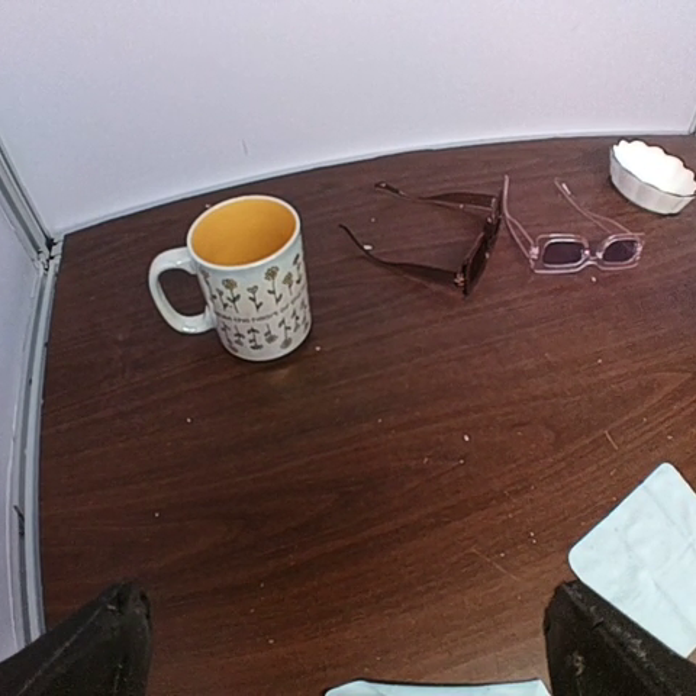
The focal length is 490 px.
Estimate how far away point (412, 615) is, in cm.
30.4
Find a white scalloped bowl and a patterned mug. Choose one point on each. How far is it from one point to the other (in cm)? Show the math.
White scalloped bowl: at (667, 177), depth ≈ 57.7 cm
Patterned mug: at (241, 250), depth ≈ 40.8 cm
Gap in the image plane ≈ 59.4 cm
Depth gap = 57.7 − 40.8 = 16.9 cm
Straight-line distance = √(gap in the image plane² + depth gap²) = √(59.4² + 16.9²) = 61.8 cm
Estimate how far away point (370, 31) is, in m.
0.502
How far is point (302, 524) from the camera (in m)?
0.347
